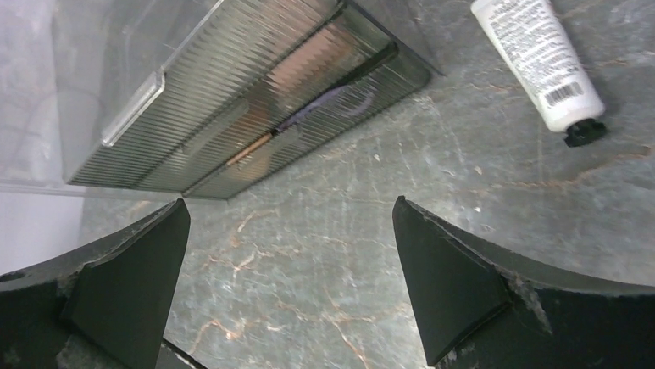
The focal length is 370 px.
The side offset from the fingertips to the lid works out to 0.147 m right.
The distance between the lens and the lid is 0.179 m.
